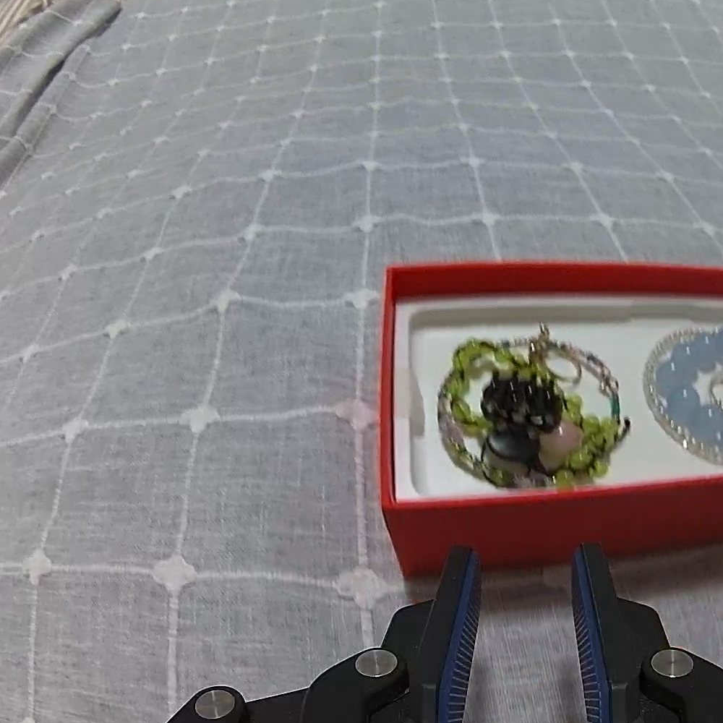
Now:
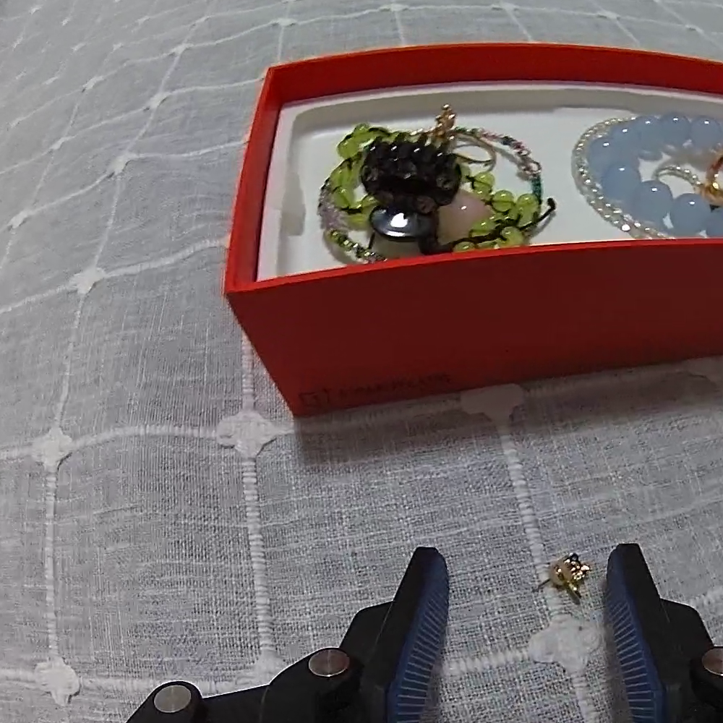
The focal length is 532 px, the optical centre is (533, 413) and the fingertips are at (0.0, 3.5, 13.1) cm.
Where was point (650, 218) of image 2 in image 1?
[704, 435]
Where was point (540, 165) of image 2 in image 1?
[618, 384]
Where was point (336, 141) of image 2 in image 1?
[449, 350]
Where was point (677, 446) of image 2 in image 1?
[712, 615]
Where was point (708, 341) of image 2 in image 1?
out of view
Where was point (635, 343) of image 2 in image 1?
[685, 535]
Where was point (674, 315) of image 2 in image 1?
[719, 517]
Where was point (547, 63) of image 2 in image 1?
[627, 281]
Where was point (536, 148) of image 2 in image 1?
[614, 365]
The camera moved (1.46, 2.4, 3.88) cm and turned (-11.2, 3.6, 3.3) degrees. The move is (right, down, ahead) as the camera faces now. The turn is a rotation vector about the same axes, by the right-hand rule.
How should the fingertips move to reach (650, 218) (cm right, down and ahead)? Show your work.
Same point in image 1: (704, 435)
Lens distortion: too large to triangulate
Estimated depth: about 13.5 cm
Right of the camera: about 3.2 cm
Down from the camera: about -5.3 cm
From the fingertips = (right, down, depth) - fingertips = (3.2, -5.3, 13.5) - (0.0, 3.5, 13.1) = (3.2, -8.8, 0.4) cm
Is that point where the fingertips would close? no
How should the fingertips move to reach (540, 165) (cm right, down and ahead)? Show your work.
Same point in image 1: (618, 384)
Lens distortion: too large to triangulate
Estimated depth: about 14.1 cm
Right of the camera: about 0.2 cm
Down from the camera: about -7.1 cm
From the fingertips = (right, down, depth) - fingertips = (0.2, -7.1, 14.1) - (0.0, 3.5, 13.1) = (0.2, -10.6, 1.0) cm
Is that point where the fingertips would close? no
